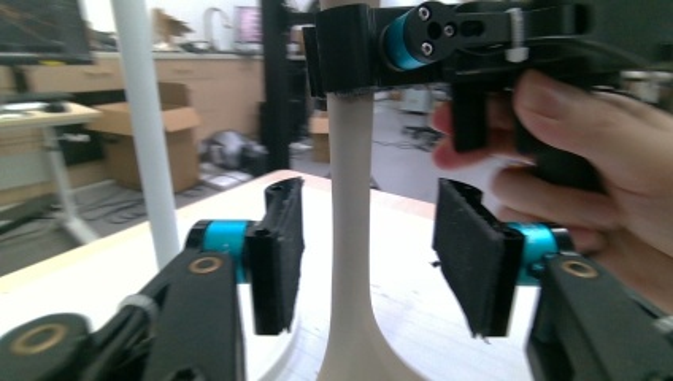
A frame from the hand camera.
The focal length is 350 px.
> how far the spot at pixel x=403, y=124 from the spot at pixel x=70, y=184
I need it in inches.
Roughly 140.8 in in a straight line.
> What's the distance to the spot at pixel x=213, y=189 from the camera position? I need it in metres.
About 2.242 m.
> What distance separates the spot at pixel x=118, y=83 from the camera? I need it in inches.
Somewhere near 90.5 in.
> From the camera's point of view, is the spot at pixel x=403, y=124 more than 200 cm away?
Yep.
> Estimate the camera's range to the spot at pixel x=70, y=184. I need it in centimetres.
Its depth is about 215.3 cm.
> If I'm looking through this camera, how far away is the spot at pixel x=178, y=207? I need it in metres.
2.020 m or so.
